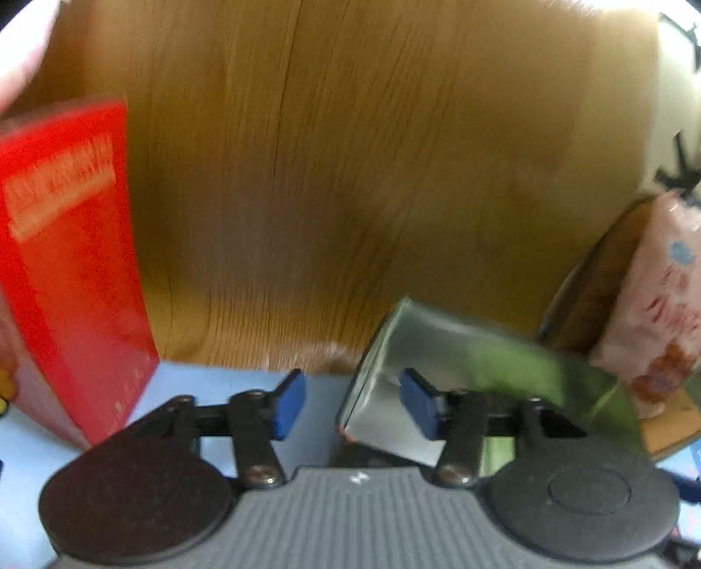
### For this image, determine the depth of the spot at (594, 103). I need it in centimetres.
14.0

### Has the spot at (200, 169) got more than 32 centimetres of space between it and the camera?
no

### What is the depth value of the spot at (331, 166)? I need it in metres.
0.176

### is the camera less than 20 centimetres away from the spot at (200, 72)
yes

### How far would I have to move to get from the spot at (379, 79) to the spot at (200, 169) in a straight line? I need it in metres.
0.115

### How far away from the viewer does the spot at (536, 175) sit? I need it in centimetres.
18.1

